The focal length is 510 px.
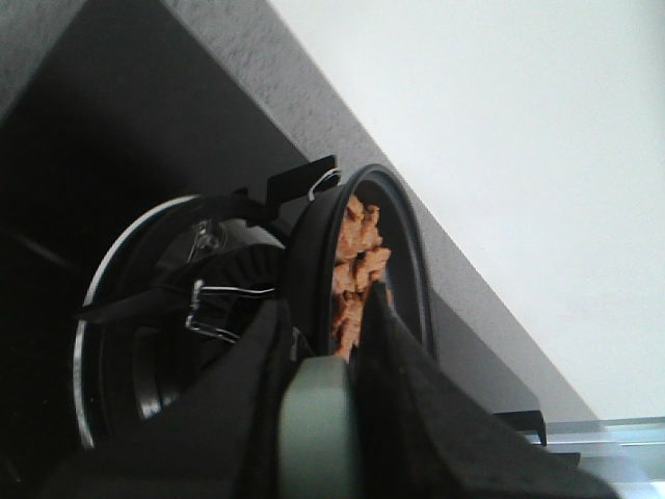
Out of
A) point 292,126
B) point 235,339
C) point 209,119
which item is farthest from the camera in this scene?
point 292,126

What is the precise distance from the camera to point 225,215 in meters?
0.278

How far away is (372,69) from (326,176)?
180 millimetres

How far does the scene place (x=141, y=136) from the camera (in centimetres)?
26.0

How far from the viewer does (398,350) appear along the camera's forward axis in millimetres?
95

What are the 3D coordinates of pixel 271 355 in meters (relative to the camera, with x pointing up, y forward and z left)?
(-0.024, 0.096, 0.012)

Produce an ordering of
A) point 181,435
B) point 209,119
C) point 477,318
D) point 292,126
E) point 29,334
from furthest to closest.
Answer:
point 477,318
point 292,126
point 209,119
point 29,334
point 181,435

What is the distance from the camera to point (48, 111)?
220 mm

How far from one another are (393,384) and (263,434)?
0.024 metres

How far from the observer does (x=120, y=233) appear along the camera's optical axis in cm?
23.5

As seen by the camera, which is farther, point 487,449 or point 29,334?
point 29,334

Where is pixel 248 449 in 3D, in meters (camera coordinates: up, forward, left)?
(-0.027, 0.063, 0.010)

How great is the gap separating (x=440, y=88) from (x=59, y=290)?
1.106ft

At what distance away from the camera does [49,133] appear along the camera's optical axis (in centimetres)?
21.8

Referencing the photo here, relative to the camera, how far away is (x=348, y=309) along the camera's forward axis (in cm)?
26.5

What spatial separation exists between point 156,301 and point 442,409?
0.126 metres

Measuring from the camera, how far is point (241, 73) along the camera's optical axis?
0.347m

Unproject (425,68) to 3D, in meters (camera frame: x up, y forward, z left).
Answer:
(0.130, 0.421, -0.076)

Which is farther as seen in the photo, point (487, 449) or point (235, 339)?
point (235, 339)

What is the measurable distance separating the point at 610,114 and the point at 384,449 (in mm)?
439

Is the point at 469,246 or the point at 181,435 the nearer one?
the point at 181,435

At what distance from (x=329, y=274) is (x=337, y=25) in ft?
0.883

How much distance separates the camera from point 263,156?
0.343 metres
